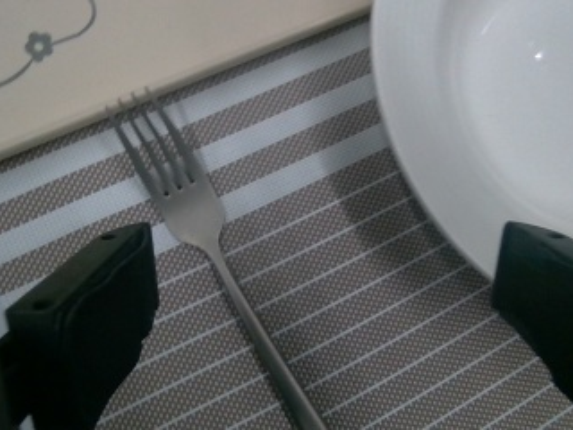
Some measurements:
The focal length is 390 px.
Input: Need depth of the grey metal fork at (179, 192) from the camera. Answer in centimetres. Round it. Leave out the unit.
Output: 16
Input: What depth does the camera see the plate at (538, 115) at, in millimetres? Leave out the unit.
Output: 175
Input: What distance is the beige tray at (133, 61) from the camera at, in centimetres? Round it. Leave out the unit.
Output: 16
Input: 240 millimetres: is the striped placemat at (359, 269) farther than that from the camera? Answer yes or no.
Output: no
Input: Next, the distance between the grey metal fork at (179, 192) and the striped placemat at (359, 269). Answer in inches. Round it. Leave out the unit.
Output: 3
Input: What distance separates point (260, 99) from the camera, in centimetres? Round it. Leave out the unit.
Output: 17
